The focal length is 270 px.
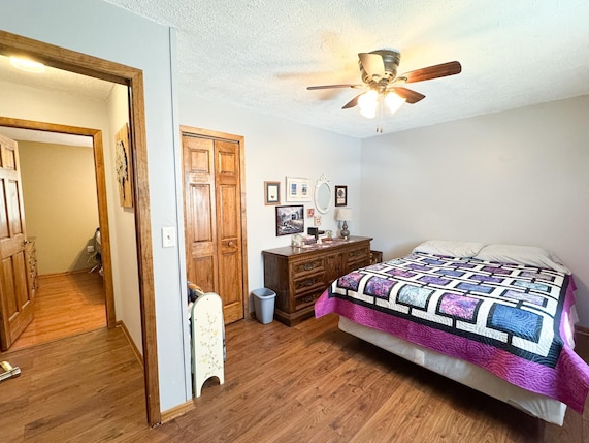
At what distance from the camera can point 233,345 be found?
267 centimetres

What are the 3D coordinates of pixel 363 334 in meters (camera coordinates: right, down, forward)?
(0.63, 1.03, 2.47)

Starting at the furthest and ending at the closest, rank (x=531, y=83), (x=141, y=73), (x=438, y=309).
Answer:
(x=531, y=83) > (x=438, y=309) > (x=141, y=73)

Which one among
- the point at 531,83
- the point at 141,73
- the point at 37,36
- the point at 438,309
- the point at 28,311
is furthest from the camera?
the point at 28,311

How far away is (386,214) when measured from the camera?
174 inches

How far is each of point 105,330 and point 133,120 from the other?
8.34 feet

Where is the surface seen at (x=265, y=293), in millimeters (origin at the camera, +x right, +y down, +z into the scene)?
(-342, 864, 3271)

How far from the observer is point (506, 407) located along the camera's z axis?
6.03 ft

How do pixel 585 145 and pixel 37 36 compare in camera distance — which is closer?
pixel 37 36

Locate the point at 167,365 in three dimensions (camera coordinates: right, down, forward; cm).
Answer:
(-82, 93, 177)

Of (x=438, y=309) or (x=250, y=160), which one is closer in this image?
(x=438, y=309)

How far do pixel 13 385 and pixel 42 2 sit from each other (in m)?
2.62

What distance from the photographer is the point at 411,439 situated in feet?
5.29

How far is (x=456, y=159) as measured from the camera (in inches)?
143

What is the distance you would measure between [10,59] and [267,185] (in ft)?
7.50

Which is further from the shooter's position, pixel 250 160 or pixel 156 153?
pixel 250 160

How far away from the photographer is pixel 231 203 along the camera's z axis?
3.06 m

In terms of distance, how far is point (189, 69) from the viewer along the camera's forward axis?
2.21m

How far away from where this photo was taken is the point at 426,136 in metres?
3.87

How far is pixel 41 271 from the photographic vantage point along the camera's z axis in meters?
5.10

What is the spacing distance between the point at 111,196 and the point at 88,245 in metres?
3.49

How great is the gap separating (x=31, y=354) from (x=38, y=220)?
3.58m

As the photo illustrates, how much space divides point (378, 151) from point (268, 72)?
2.70 m
